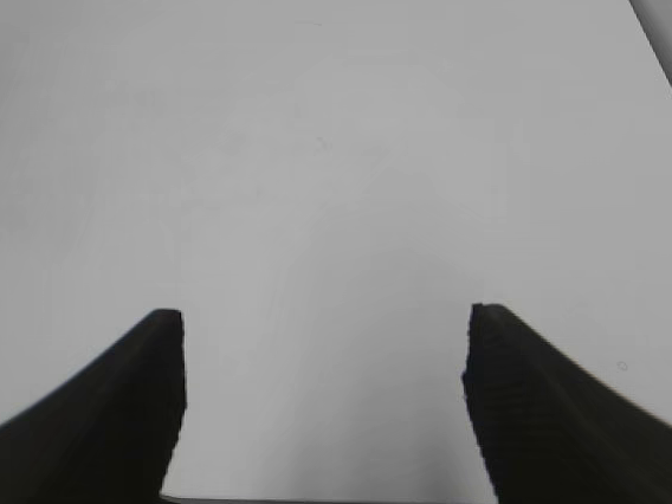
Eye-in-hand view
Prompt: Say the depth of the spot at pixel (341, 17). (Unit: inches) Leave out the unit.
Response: 22.1

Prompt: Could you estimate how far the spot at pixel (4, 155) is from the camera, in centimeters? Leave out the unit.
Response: 45.8

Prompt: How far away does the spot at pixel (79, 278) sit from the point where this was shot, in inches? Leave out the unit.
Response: 15.5

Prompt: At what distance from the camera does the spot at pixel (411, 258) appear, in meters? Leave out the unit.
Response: 0.404

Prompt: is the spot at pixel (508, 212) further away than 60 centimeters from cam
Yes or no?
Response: no

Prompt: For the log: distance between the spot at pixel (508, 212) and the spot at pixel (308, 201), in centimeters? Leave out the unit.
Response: 14.8

